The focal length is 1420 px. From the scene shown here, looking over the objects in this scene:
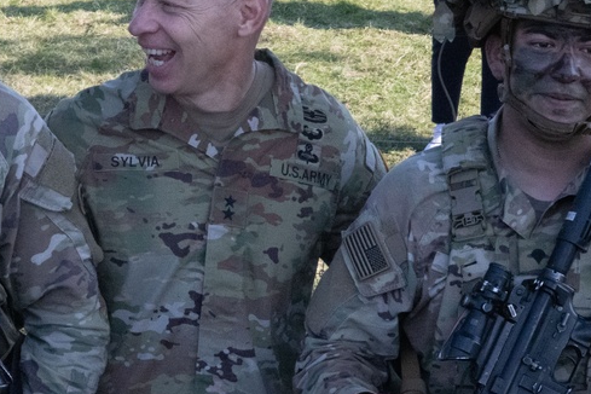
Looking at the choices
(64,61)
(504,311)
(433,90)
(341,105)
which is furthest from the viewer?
(64,61)

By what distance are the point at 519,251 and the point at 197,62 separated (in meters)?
0.91

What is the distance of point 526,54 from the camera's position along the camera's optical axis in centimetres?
312

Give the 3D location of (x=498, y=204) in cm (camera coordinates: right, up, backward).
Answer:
(45, -2, -316)

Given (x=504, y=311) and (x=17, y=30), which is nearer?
(x=504, y=311)

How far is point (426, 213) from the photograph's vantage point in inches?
124

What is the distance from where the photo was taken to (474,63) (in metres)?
10.1

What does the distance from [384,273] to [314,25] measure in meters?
8.13

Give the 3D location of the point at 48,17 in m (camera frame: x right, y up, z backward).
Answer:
(-1.98, 1.44, -11.28)

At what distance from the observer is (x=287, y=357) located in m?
3.51

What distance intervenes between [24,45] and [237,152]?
24.1ft

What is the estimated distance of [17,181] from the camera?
319 cm

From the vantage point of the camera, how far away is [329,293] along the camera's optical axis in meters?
3.18

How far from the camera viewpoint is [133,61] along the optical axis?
10168 millimetres

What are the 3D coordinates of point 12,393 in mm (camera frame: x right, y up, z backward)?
(-651, -453, -3232)

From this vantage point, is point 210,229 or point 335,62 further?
point 335,62

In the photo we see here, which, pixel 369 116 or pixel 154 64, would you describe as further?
pixel 369 116

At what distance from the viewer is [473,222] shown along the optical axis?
3.13 metres

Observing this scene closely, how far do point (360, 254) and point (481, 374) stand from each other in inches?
14.6

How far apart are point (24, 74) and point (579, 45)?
7216 millimetres

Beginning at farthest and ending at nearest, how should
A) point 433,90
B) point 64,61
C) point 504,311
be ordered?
point 64,61 → point 433,90 → point 504,311

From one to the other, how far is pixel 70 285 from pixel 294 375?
0.58m

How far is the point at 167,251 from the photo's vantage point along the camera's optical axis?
345 cm
